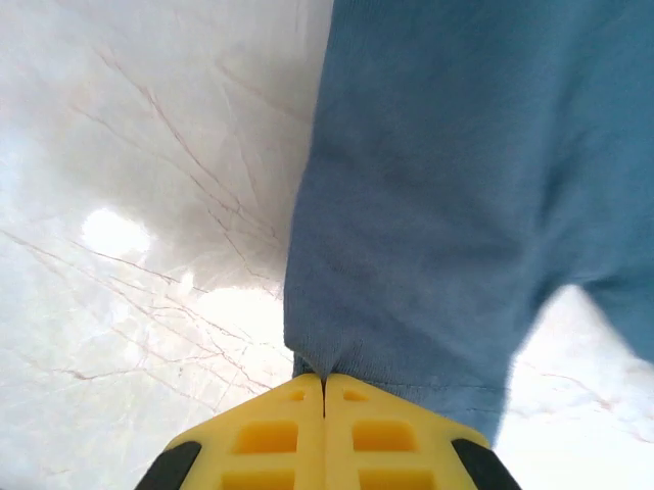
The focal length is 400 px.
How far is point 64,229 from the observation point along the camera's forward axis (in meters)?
0.112

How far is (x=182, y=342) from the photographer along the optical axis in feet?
0.420

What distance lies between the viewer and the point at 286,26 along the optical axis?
10.3cm

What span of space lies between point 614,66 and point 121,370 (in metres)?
0.172

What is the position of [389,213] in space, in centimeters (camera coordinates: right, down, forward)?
(2.0, -1.0, 11.8)

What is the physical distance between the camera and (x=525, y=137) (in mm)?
111

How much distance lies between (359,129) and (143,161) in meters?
0.059

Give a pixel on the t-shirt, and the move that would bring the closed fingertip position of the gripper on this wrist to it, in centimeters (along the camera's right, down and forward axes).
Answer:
(460, 204), offset (4.0, -4.7, 2.5)

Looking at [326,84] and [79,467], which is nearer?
[326,84]

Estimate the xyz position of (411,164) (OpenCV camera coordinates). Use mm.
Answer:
(26, -23, 113)

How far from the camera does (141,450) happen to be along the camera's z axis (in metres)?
0.140

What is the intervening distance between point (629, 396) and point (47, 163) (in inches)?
8.76

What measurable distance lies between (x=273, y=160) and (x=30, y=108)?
63 millimetres

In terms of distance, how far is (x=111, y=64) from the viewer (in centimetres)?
10.0

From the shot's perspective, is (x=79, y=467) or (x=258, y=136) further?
(x=79, y=467)

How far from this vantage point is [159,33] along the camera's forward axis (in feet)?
0.326

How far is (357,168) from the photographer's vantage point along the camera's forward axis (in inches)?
4.43
